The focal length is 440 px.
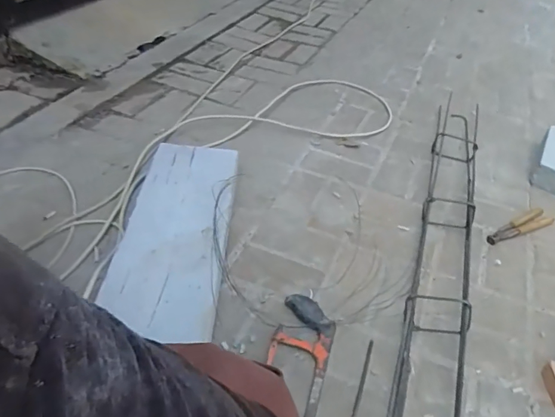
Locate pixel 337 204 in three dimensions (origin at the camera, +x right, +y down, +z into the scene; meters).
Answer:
(0.153, -0.009, 1.102)

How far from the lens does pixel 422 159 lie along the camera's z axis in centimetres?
127.3

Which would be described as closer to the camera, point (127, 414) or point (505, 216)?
point (127, 414)

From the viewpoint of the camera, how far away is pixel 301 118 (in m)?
1.399

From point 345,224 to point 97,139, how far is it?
0.728 m

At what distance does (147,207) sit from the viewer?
963 mm

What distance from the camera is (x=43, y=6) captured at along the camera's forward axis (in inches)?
64.03

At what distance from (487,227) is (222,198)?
657mm

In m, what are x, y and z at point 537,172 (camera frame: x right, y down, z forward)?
(0.737, -0.102, 1.185)

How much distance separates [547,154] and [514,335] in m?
0.599

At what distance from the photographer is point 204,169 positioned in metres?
1.055

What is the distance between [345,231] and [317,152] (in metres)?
0.316

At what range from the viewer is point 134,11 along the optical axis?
173.3 centimetres

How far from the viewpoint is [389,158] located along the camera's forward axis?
4.152 feet

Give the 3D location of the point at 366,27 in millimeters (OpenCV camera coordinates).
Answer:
(412, -832, 1996)

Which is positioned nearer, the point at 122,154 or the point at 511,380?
the point at 511,380

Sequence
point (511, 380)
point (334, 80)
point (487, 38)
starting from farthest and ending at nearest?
point (487, 38) → point (334, 80) → point (511, 380)

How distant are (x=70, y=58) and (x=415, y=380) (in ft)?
4.731

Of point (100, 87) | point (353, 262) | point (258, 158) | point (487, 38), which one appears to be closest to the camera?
point (353, 262)

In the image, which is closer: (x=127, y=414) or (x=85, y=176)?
(x=127, y=414)

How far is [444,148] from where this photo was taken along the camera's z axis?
1.270 metres

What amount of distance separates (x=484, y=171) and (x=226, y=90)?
2.846 ft

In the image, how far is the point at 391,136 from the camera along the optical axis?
4.406 ft
